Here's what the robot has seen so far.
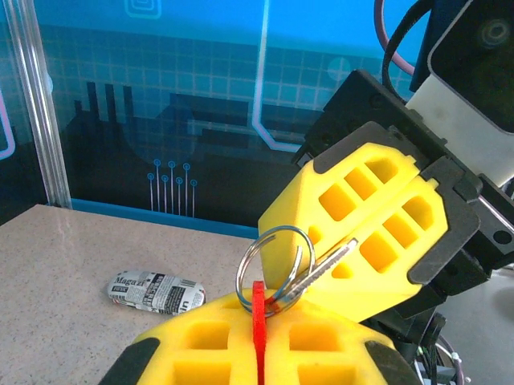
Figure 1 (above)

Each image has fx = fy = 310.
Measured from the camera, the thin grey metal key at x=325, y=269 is 8.2 centimeters away.
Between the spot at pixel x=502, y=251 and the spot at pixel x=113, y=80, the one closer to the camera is the spot at pixel x=502, y=251.
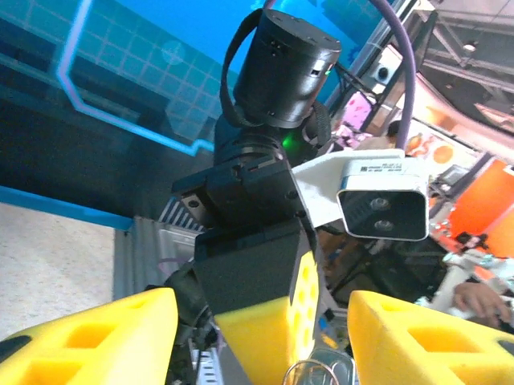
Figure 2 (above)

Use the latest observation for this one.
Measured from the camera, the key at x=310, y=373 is 13.1 centimeters away.
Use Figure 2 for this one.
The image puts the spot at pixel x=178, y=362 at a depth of 47.3 centimeters.
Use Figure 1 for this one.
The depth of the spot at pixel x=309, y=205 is 9.1 centimeters.
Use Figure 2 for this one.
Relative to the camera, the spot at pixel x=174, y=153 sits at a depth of 69.4 centimeters.
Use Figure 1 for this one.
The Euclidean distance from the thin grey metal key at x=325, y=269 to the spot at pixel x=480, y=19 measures 8.8 centimeters.
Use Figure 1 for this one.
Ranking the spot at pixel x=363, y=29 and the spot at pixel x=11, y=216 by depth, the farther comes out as the spot at pixel x=11, y=216.
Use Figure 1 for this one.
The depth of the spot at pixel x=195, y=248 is 66.9 centimeters.
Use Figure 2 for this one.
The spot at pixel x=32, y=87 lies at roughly 53.8 centimeters from the camera.
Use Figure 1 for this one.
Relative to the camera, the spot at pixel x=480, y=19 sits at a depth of 9.3 centimeters.
